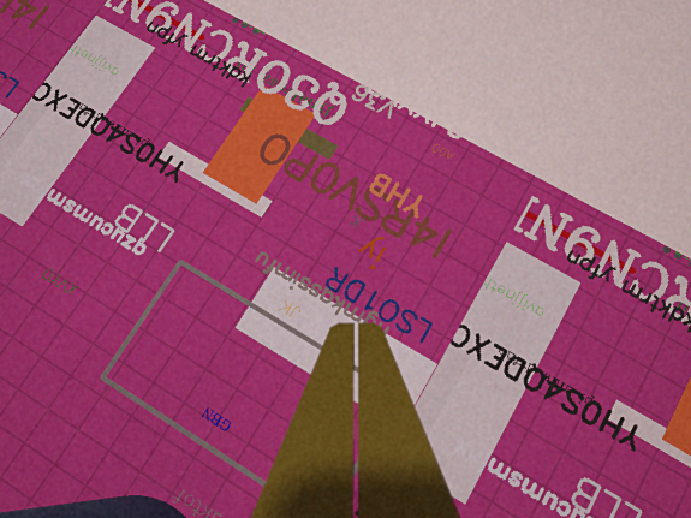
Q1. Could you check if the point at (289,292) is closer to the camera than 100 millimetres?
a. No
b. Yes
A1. a

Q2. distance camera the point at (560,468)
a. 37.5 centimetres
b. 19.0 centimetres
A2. b

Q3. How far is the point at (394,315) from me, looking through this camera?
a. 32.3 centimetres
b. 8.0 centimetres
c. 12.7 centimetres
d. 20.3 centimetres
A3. d

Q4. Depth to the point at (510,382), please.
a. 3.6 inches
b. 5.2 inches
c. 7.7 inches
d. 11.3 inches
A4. c

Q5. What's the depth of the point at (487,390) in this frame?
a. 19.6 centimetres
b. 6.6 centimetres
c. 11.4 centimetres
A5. a

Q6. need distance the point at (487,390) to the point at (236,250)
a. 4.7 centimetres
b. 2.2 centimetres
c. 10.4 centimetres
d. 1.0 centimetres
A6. c

